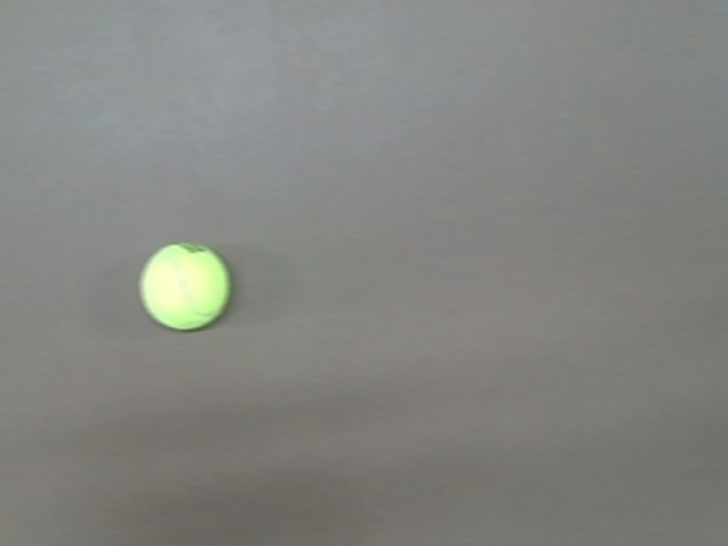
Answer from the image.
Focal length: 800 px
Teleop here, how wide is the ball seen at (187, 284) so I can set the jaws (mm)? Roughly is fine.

68 mm.

